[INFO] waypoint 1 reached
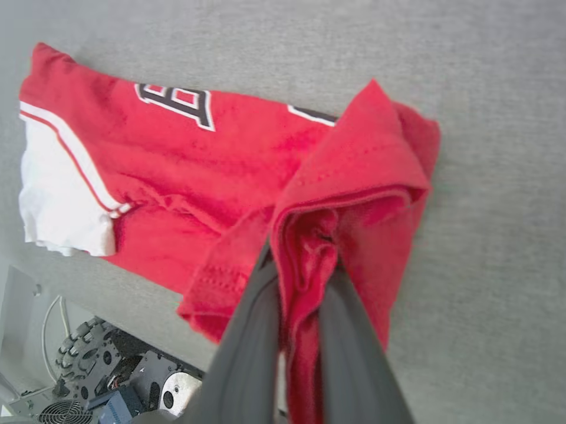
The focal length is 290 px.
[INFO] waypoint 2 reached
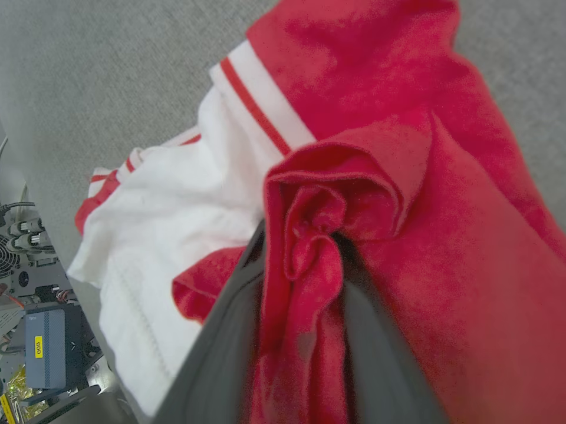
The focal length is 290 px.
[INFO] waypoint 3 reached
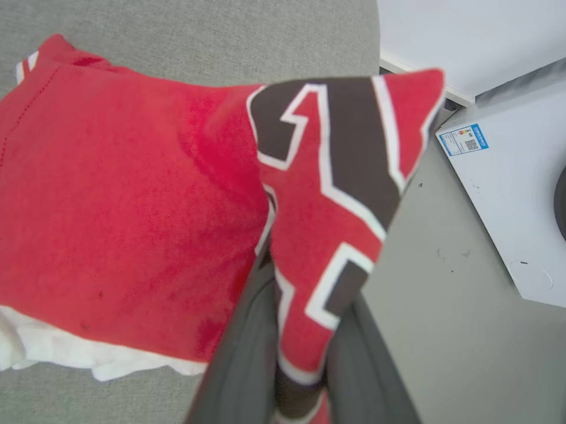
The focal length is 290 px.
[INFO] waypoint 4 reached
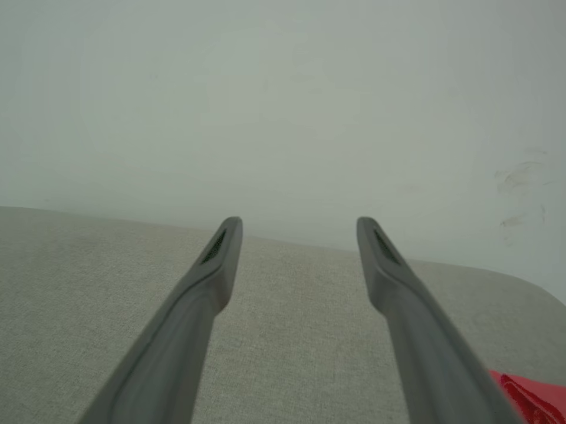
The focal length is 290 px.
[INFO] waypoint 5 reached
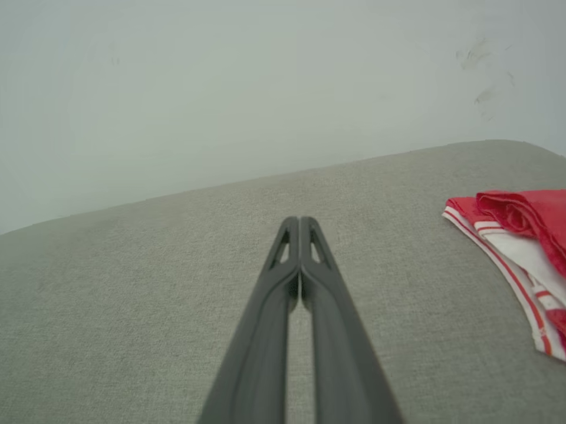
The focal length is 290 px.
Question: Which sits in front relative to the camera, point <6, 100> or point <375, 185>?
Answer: Looking at point <6, 100> and point <375, 185>, what sits nearer the lens is point <375, 185>.

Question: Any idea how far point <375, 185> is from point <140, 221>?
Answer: As the crow flies, point <375, 185> to point <140, 221> is 36.2 centimeters.

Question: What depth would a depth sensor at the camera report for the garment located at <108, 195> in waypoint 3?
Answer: By my estimate, the garment located at <108, 195> in waypoint 3 is 13.1 centimeters from the camera.

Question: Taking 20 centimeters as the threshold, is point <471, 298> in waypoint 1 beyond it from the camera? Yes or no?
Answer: No

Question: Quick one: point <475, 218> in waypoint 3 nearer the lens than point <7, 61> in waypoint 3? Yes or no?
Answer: No

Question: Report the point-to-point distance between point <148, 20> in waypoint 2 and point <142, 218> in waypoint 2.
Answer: Point <142, 218> in waypoint 2 lies at a distance from point <148, 20> in waypoint 2 of about 9.5 centimeters.

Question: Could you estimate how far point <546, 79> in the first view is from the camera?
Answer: In camera coordinates, point <546, 79> in the first view has a depth of 12.4 centimeters.

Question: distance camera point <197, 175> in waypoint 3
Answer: From the lens, point <197, 175> in waypoint 3 is about 12.9 centimeters away.

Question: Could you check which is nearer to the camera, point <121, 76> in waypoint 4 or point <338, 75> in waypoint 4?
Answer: When point <121, 76> in waypoint 4 and point <338, 75> in waypoint 4 are compared by distance to the camera, the closer is point <338, 75> in waypoint 4.

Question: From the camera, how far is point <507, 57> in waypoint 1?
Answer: The camera sees point <507, 57> in waypoint 1 at a depth of 13.0 centimeters.

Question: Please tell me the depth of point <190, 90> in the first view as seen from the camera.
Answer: From where the picture was taken, point <190, 90> in the first view is about 19.9 centimeters away.

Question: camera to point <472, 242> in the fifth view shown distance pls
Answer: The photo places point <472, 242> in the fifth view shown at a depth of 25.7 centimeters.

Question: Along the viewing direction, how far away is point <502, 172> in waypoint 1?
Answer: The camera is separated from point <502, 172> in waypoint 1 by 13.1 centimeters.

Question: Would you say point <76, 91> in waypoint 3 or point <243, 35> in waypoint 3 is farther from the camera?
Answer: Looking at point <76, 91> in waypoint 3 and point <243, 35> in waypoint 3, the one further back is point <243, 35> in waypoint 3.

